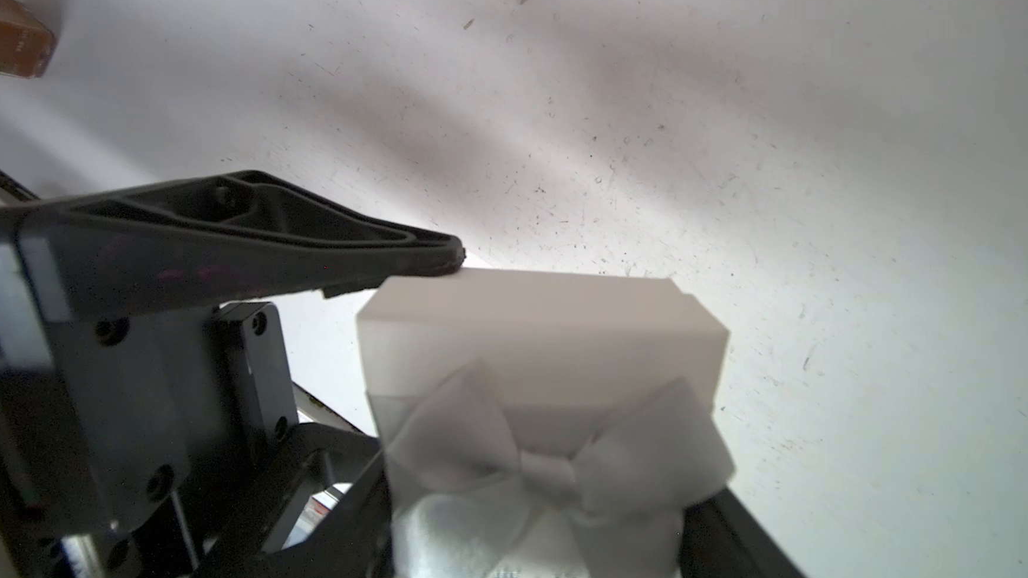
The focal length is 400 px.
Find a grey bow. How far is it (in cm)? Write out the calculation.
Location: (654, 463)
Endpoints: (389, 480), (727, 480)
Apparent size = 727 - 389 = 338 px
Physical size ≈ 6.3 cm
Distance from the camera = focal length · physical size / apparent size = 400 · 6.3 / 338 = 7.5 cm
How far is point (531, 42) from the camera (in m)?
0.250
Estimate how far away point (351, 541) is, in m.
0.068
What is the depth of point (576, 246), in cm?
26.4
